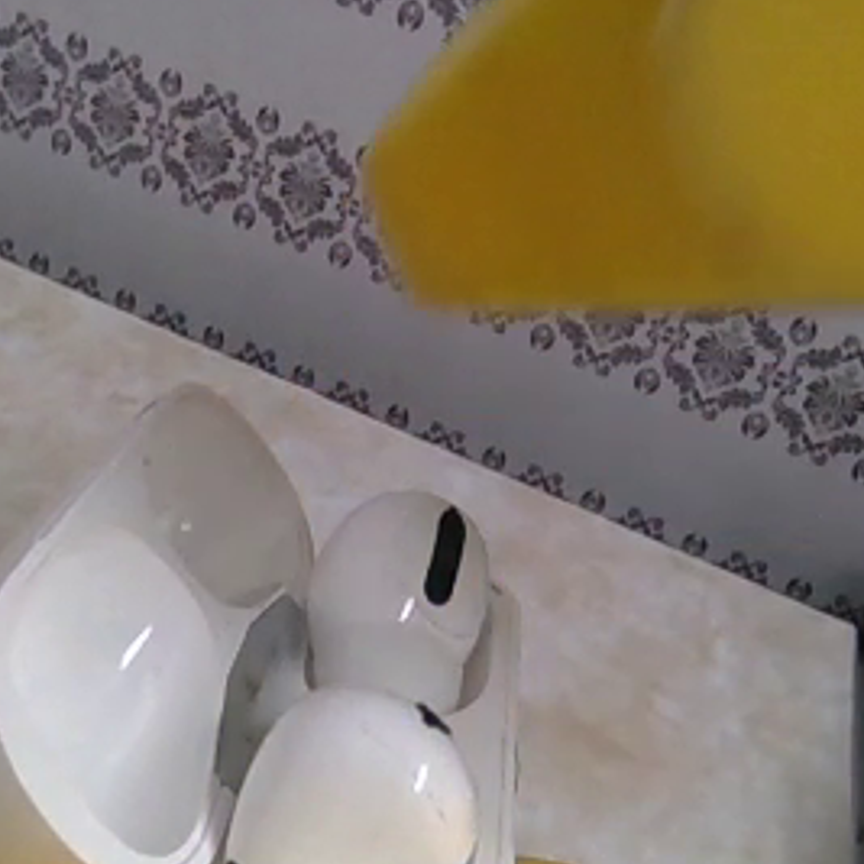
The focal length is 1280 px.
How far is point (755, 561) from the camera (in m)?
0.688
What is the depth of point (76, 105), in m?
0.723
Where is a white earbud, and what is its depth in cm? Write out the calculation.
Pixel: (354, 830)
Edge pixels: (235, 820), (474, 841)
Span in the image = √((474 - 235)² + (841 - 820)²) = 240 px
Real span ≈ 1.4 cm
Depth = focal length × real span / span in the image = 1280 × 1.4 / 240 = 7.5 cm
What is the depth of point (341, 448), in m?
0.617
